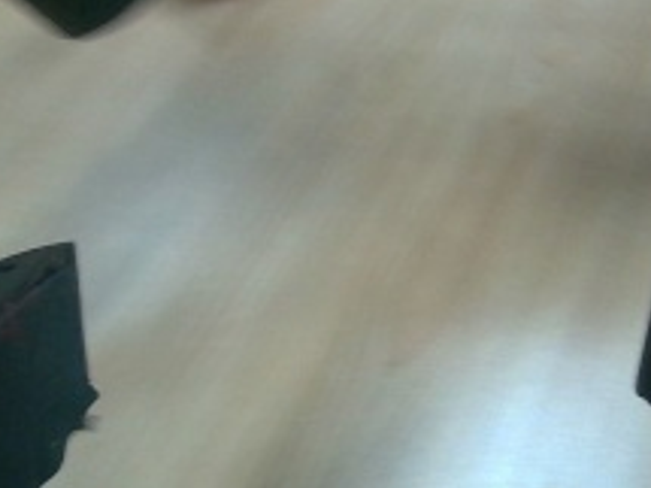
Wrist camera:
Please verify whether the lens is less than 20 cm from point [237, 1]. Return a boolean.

False

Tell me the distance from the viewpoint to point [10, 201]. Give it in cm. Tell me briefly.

The distance from the camera to point [10, 201] is 22.3 cm.

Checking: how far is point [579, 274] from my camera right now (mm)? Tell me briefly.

The camera is separated from point [579, 274] by 247 mm.

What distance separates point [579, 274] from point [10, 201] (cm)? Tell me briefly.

The straight-line distance between point [579, 274] and point [10, 201] is 20.6 cm.

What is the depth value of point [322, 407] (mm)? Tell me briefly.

Point [322, 407] sits 202 mm from the camera.

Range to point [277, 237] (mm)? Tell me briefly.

Point [277, 237] appears at a camera distance of 233 mm.

